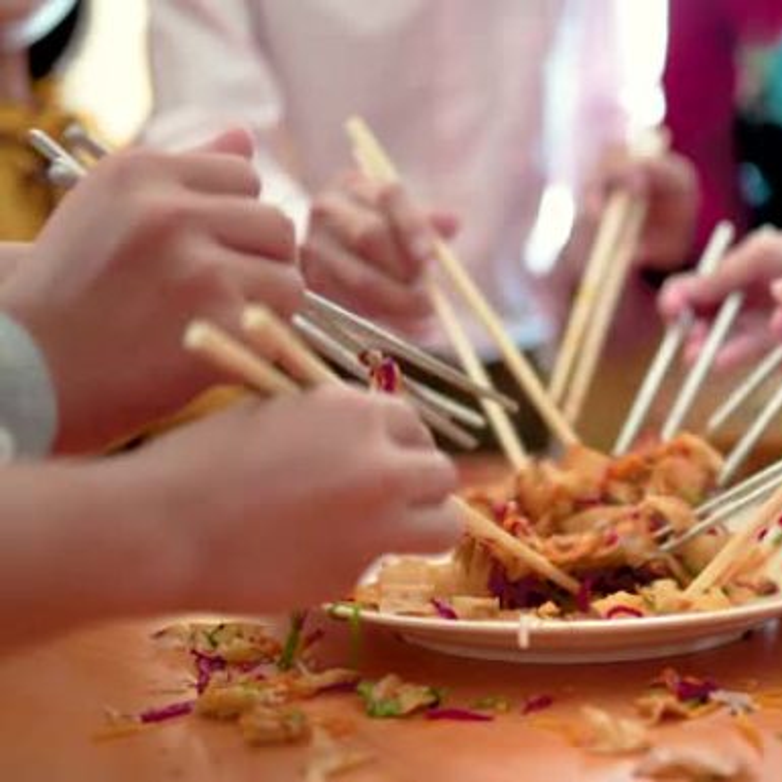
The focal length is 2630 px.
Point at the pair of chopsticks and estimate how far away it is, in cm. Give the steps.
Pixel: (321, 319)
Opposite edges: (29, 133), (484, 421)
Span in the image = √((484 − 29)² + (421 − 133)²) = 538 px
Real span ≈ 24.5 cm
Depth = focal length × real span / span in the image = 2630 × 24.5 / 538 = 119.8 cm
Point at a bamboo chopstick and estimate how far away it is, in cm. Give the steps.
Pixel: (285, 386)
Opposite edges: (187, 330), (577, 590)
Span in the image = √((577 − 187)² + (590 − 330)²) = 469 px
Real span ≈ 17.4 cm
Depth = focal length × real span / span in the image = 2630 × 17.4 / 469 = 97.6 cm
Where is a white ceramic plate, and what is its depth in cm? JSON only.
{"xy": [669, 626], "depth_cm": 114.5}
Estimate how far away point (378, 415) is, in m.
0.995
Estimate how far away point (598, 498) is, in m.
1.332
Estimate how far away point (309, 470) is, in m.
0.971
